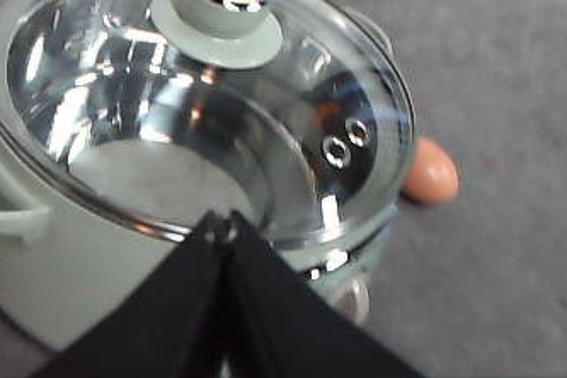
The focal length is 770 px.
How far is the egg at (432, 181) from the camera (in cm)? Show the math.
True span ≈ 4.2 cm
Endpoints: (425, 203), (442, 150)
Span in pixels = sqrt((442 - 425)^2 + (203 - 150)^2) = 56 px
Distance from the camera = focal length * true span / span in pixels = 770 * 4.2 / 56 = 57.8 cm
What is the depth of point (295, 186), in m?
0.494
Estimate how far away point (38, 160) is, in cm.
33.2
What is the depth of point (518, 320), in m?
0.520
